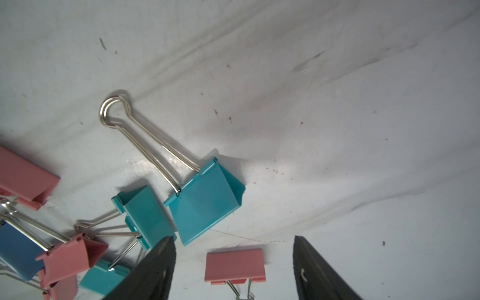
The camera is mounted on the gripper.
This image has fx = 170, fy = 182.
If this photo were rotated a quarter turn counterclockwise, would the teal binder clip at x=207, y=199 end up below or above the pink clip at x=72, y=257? above
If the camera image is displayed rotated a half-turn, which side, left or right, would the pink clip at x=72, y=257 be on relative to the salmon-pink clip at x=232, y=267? right
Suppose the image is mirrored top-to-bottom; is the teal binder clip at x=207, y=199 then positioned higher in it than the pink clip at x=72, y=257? no
